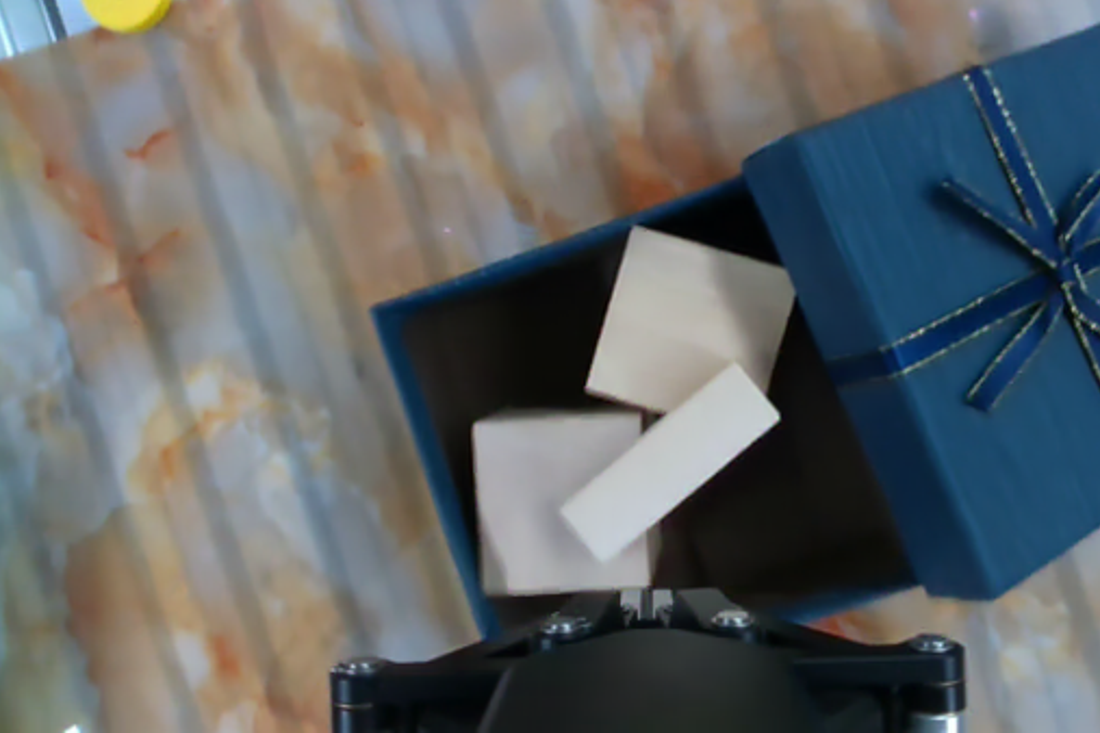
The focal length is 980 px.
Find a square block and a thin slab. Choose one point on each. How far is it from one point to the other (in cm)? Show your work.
Square block: at (691, 315), depth ~ 33.4 cm
Thin slab: at (673, 463), depth ~ 32.0 cm
Difference across the image ~ 4.9 cm
Depth difference = 33.4 - 32.0 = 1.4 cm
Straight-line distance = sqrt(difference across the image**2 + depth difference**2) = sqrt(4.9**2 + 1.4**2) = 5.1 cm
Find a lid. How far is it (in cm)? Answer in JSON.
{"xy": [1038, 298], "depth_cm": 31.5}
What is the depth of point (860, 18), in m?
0.385
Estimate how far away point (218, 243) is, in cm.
40.5
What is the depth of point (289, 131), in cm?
40.1
